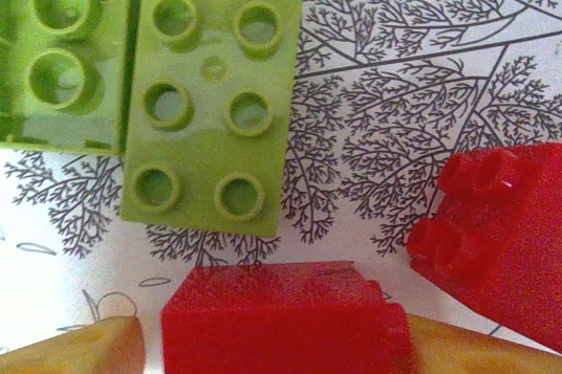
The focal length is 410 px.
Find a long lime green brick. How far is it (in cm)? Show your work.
Position in the image: (215, 64)
Endpoints: (135, 66), (291, 83)
Apparent span = sqrt((291 - 135)^2 + (83 - 66)^2) = 157 px
True span ≈ 3.1 cm
Distance from the camera = focal length * true span / apparent span = 410 * 3.1 / 157 = 8.1 cm
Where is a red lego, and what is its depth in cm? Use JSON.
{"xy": [289, 347], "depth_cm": 6.6}
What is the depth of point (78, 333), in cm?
8.2
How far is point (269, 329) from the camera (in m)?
0.066
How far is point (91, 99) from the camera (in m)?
0.090
